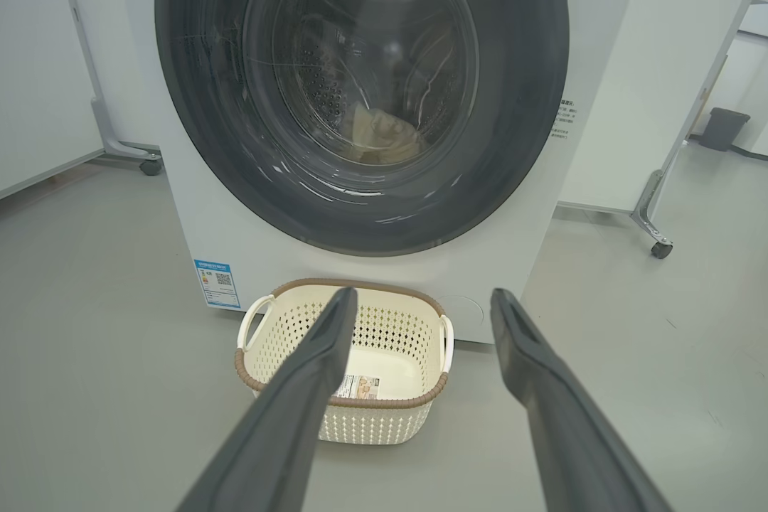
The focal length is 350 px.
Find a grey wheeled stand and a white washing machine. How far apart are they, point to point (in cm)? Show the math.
Grey wheeled stand: at (661, 249), depth ≈ 109.6 cm
White washing machine: at (396, 153), depth ≈ 50.6 cm
Offset in the image plane ≈ 81.8 cm
Depth offset = 109.6 - 50.6 = 59.0 cm
Straight-line distance = √(offset in the image plane² + depth offset²) = √(81.8² + 59.0²) = 100.9 cm
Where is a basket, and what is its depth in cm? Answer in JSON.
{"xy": [402, 343], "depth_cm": 62.5}
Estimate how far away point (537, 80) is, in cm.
38.2
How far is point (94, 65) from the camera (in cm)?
105.5
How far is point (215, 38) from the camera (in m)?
0.404
